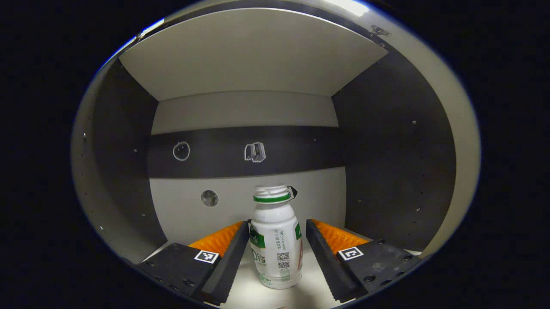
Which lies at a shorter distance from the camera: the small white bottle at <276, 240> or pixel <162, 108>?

The small white bottle at <276, 240>.

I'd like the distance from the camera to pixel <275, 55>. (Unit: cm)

18.9 centimeters.

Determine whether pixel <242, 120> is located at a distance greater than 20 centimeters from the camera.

Yes.

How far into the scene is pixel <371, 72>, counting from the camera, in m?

0.184 meters.

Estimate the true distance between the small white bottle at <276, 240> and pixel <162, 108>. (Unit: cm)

40.3 centimeters.

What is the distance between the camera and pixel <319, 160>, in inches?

12.2 inches.

